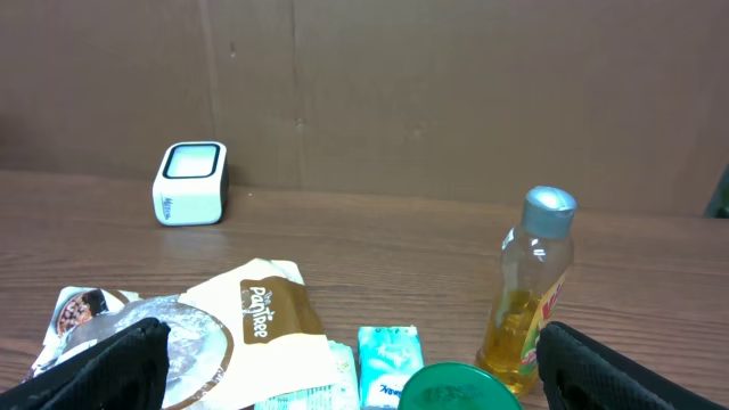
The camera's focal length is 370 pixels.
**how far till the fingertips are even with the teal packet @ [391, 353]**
5.5 in.

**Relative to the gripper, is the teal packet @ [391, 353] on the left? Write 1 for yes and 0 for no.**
0

